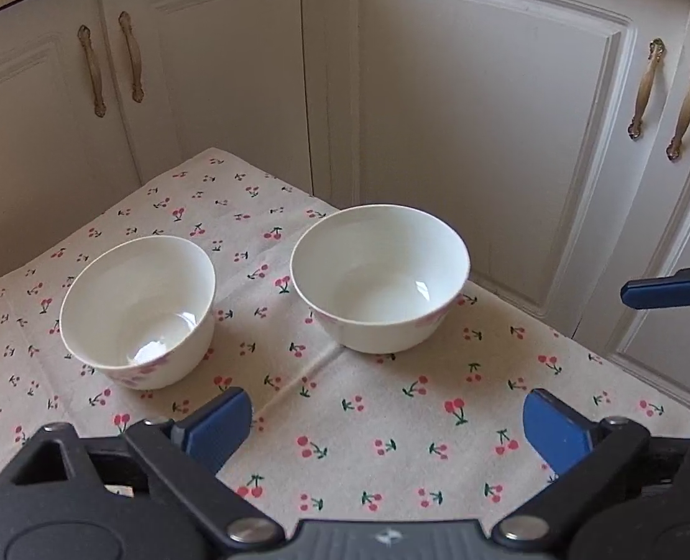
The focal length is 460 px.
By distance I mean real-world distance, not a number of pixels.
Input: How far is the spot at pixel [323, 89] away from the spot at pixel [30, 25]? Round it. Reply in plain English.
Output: Roughly 56 centimeters.
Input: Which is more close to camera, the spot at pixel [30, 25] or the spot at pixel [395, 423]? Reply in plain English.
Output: That would be the spot at pixel [395, 423].
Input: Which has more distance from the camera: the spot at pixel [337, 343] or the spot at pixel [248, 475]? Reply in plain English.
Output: The spot at pixel [337, 343], I'd say.
